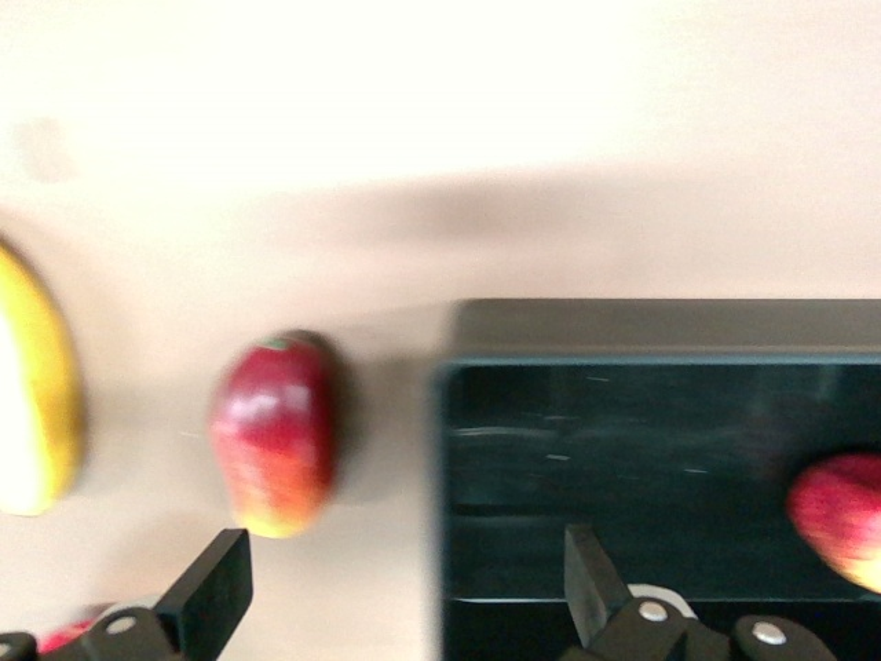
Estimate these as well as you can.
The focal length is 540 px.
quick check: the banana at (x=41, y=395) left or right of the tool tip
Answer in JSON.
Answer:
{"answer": "left"}
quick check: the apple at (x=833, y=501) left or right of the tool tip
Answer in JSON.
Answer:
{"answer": "right"}
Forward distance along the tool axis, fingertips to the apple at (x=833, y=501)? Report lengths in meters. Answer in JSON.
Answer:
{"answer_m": 0.132}
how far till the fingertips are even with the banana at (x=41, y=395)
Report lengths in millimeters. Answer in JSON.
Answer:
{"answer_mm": 125}
